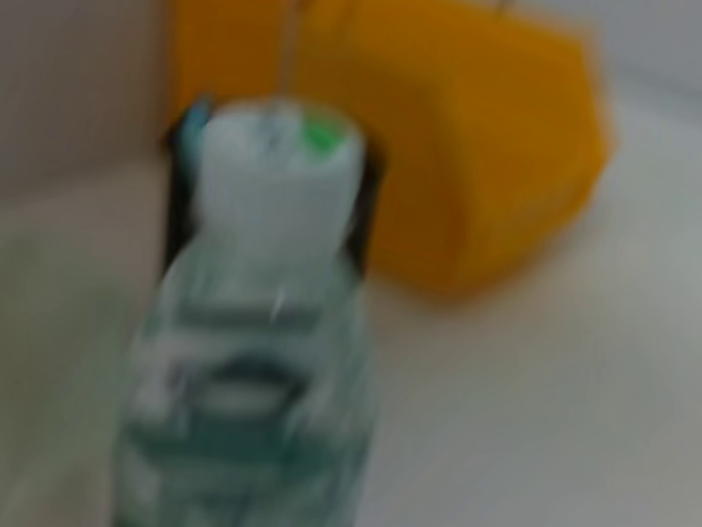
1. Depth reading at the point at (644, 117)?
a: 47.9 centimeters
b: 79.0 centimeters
b
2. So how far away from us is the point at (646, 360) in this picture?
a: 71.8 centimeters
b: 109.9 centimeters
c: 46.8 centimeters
c
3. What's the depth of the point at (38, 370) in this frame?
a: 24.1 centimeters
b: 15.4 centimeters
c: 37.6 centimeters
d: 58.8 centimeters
c
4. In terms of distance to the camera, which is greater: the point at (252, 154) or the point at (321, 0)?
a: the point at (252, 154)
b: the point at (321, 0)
b
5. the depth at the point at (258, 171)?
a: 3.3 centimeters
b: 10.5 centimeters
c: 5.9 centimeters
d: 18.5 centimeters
d
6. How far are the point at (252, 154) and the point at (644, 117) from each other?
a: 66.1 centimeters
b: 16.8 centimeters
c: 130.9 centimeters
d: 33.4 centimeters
a
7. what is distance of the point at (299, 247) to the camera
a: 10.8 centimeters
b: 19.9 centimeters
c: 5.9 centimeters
b
